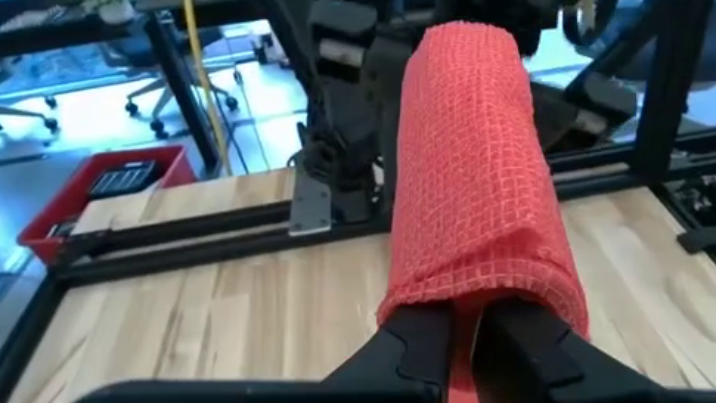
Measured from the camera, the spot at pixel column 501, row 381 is 7 cm away.
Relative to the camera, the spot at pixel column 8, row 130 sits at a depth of 301 cm.
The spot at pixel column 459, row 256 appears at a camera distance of 9 cm.
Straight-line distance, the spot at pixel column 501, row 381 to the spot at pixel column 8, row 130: 362 cm.
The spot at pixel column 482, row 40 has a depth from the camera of 13 cm.
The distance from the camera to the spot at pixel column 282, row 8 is 46 cm.
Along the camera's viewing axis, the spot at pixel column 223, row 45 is 319 cm out.
